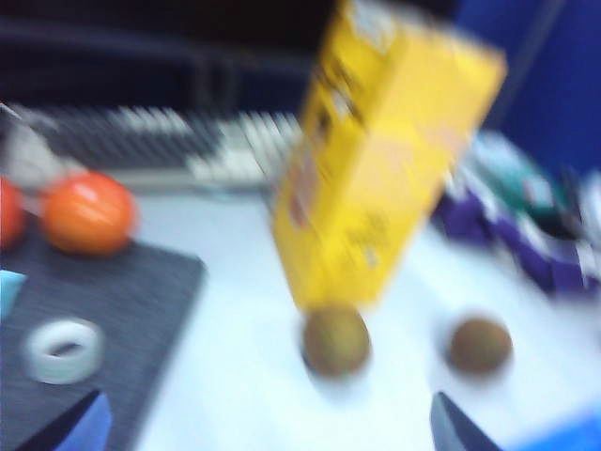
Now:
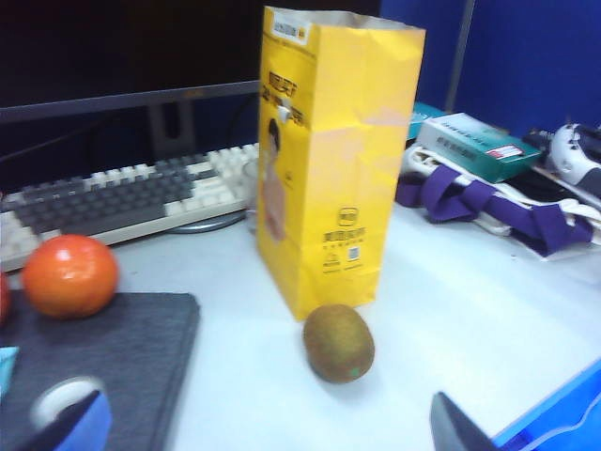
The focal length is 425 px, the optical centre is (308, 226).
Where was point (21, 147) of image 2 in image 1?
[62, 71]
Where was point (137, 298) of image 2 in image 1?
[147, 251]
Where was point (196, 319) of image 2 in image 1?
[201, 285]
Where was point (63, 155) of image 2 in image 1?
[101, 88]
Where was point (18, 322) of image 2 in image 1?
[27, 247]
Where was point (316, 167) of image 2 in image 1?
[359, 167]
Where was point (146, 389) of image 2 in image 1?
[141, 344]
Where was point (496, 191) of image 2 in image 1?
[521, 228]
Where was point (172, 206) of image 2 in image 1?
[199, 166]
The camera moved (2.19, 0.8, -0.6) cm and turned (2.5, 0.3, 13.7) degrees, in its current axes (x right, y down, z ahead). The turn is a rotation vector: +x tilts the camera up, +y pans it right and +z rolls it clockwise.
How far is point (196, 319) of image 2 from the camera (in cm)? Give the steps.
Match in image 1: (201, 285)
Lens distortion: small
Corrected for the turn = (201, 285) rotated by (-2.5, -0.3, -13.7) degrees = (217, 328)
Shift in x = 217 - 196 = 21 px
Pixels from centre = 217 - 308 = -91 px
Depth = (focal length * move right - pixels from centre * move ahead) / shift = (425 * 2.19 - (-91) * (-0.6)) / 21 = (930.75 - 54.6) / 21 = 876.15 / 21 = 41.7 cm
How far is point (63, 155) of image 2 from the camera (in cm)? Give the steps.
Match in image 1: (101, 88)
Lens distortion: small
Corrected for the turn = (101, 88) rotated by (-2.5, -0.3, -13.7) degrees = (76, 160)
Shift in x = 76 - 63 = 13 px
Pixels from centre = 76 - 308 = -232 px
Depth = (focal length * move right - pixels from centre * move ahead) / shift = (425 * 2.19 - (-232) * (-0.6)) / 13 = (930.75 - 139.2) / 13 = 791.55 / 13 = 60.9 cm
